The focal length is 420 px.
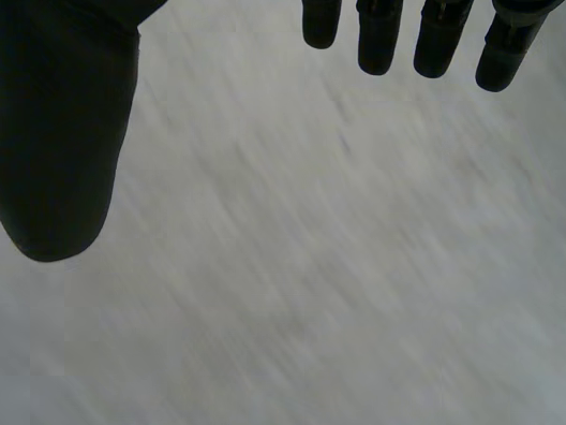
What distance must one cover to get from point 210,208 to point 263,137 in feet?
0.433

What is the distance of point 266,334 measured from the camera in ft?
1.963

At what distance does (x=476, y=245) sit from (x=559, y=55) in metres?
0.479

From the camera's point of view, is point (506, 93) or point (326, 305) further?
point (506, 93)

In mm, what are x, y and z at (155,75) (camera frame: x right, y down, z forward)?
(-173, -187, 585)

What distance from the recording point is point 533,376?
0.753 meters

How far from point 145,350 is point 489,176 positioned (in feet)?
2.134

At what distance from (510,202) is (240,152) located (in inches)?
20.60

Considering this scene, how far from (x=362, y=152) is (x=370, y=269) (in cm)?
18.8

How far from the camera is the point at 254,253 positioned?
606mm

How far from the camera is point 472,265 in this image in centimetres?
73.3

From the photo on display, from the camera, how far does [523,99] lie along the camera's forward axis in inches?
32.31

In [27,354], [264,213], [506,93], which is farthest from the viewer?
[506,93]

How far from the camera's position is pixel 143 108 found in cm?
57.5

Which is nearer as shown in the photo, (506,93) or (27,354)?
(27,354)

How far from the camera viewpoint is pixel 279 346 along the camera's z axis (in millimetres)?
602

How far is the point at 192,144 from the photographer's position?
593 millimetres

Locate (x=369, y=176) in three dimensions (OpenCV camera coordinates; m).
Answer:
(0.140, -0.058, 0.682)

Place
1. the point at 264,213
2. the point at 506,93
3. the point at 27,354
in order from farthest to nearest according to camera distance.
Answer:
the point at 506,93 > the point at 264,213 > the point at 27,354

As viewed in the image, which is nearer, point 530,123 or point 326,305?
point 326,305

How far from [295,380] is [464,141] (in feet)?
1.675

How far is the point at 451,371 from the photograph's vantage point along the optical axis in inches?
27.35

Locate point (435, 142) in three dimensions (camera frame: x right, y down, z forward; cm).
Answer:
(27.0, -12.4, 73.6)
